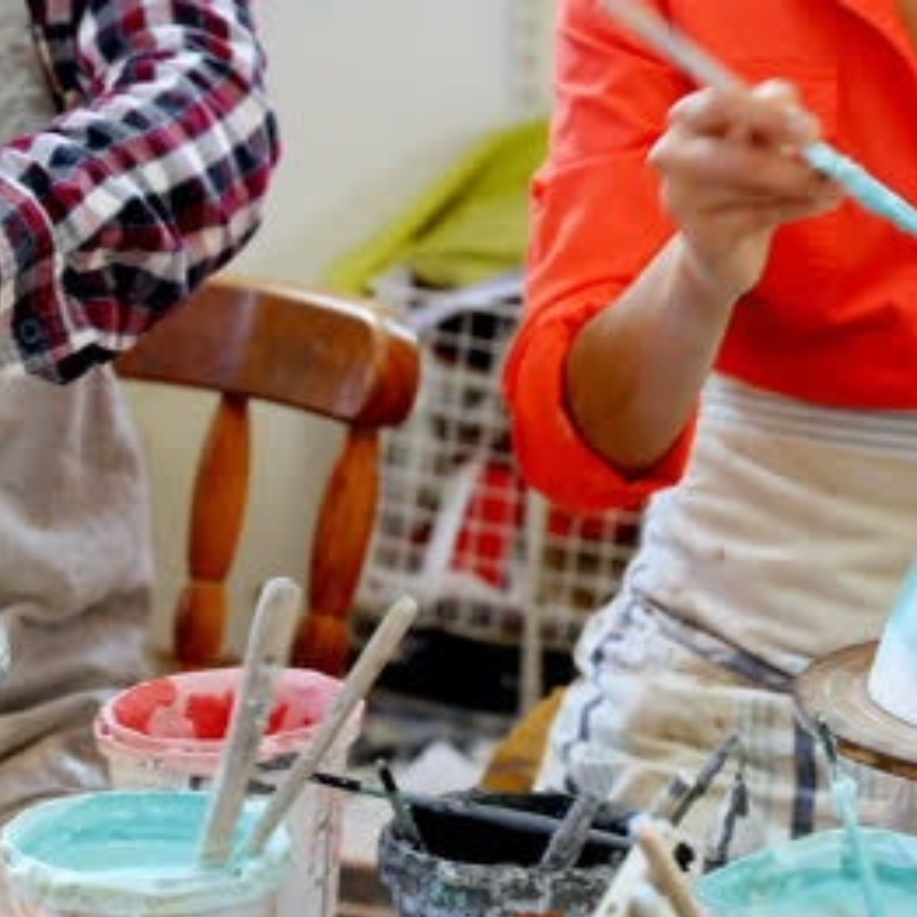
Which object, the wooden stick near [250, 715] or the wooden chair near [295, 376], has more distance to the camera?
wooden chair
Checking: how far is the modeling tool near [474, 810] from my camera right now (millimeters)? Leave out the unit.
1208
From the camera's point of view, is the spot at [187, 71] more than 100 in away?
nope
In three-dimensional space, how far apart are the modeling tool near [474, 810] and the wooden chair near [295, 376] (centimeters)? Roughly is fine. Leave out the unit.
85
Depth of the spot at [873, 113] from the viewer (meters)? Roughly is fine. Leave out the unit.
1.67
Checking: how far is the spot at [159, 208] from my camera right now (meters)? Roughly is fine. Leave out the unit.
1.69
